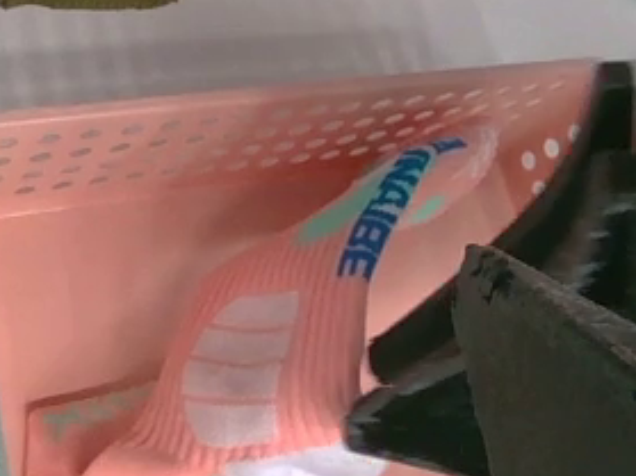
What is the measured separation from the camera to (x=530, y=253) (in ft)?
0.92

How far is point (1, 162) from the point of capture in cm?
32.8

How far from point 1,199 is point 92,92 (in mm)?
73

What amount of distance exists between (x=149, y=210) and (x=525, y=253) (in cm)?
17.7

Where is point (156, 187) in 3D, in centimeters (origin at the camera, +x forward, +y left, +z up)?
(40.3, 6.9, 2.1)

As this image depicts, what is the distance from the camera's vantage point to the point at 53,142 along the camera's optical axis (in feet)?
1.07

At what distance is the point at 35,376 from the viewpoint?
1.188 ft

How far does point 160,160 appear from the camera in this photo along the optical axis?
1.225 ft

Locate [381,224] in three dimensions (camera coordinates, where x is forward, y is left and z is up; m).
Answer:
(0.341, -0.020, 0.005)

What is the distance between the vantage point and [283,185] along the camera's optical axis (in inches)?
17.12

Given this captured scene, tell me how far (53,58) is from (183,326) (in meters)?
0.14

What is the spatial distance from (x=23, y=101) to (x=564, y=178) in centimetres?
22.6

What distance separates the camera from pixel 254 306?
345 mm

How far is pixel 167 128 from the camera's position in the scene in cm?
34.5

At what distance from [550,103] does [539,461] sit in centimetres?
34.2

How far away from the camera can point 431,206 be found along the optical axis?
42.4 cm

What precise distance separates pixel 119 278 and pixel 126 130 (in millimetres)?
76

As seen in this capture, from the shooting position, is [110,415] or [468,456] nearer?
[468,456]

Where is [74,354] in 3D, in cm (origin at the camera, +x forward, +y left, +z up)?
(37.2, 9.5, -4.5)
